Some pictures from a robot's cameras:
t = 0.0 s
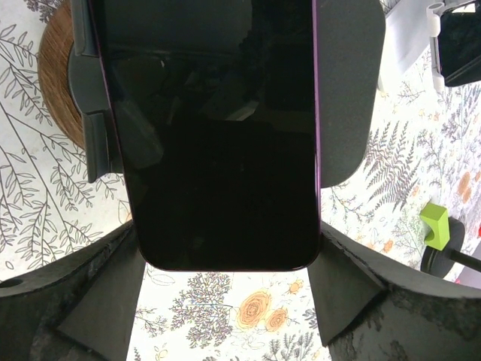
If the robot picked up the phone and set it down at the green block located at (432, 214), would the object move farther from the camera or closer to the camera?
farther
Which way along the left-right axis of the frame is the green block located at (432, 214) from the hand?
right
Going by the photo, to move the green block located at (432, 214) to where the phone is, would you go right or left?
left
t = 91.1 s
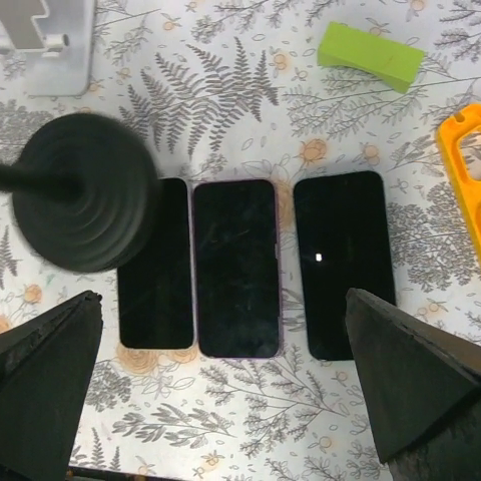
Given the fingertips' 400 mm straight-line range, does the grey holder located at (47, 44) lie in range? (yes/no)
yes
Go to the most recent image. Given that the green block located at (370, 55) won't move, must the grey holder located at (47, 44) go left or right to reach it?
right
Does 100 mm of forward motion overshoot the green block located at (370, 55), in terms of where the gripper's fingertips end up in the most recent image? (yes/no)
no
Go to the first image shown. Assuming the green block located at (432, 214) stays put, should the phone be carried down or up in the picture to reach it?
down
